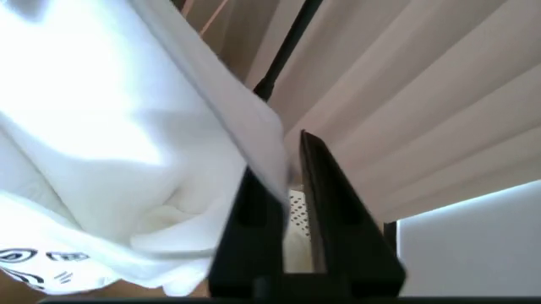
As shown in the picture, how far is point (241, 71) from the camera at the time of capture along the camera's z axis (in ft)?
2.67

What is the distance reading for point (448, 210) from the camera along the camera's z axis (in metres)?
1.15

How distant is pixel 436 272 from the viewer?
43.10 inches

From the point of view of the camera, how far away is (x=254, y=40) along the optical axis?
721 mm

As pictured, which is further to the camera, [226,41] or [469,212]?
[469,212]

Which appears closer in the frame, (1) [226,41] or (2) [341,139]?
(1) [226,41]

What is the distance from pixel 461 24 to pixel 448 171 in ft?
1.96

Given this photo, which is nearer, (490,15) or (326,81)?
(490,15)

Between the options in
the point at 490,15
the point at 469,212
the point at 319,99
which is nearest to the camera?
the point at 490,15

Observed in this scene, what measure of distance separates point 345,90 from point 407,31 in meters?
0.23

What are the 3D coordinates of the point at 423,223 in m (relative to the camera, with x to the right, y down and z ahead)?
(0.692, 0.324, 1.237)

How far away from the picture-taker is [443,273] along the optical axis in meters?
1.07

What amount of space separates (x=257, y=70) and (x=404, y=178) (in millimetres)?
736

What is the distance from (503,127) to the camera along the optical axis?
767mm

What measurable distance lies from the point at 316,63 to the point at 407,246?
0.99 meters

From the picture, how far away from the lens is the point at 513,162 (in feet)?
2.86

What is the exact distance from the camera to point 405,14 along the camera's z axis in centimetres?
59.7

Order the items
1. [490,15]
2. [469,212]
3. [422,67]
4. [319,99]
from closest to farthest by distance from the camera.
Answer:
[490,15], [422,67], [319,99], [469,212]

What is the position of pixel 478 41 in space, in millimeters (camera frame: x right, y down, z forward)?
(457, -245, 599)

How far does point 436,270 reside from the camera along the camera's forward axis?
3.602 ft

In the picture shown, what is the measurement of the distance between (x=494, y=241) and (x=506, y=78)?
1.992 ft

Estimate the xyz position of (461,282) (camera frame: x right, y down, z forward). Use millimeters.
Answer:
(693, 478, 991)

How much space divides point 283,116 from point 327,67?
0.26 metres
